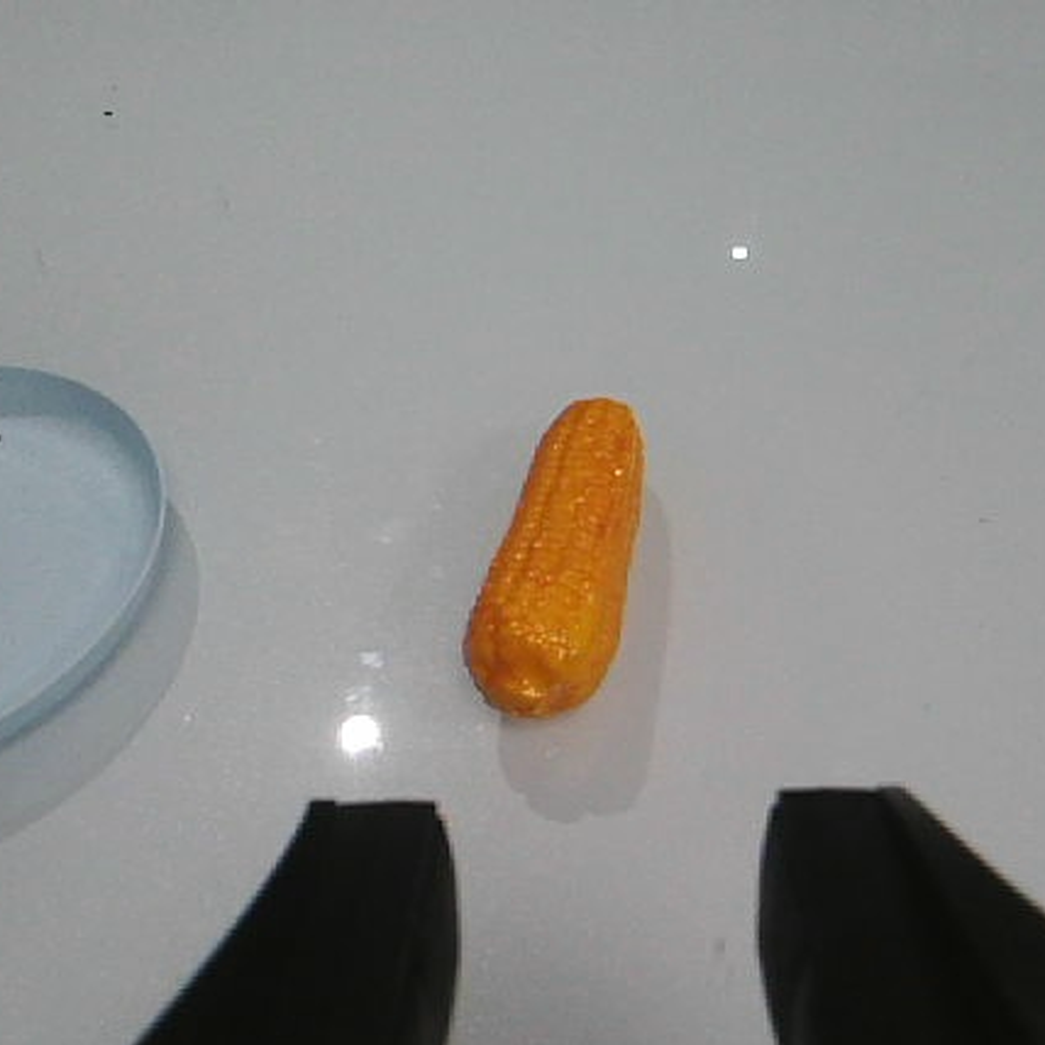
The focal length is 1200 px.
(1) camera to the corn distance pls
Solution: 36.0cm.
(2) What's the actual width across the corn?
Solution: 4.2cm.
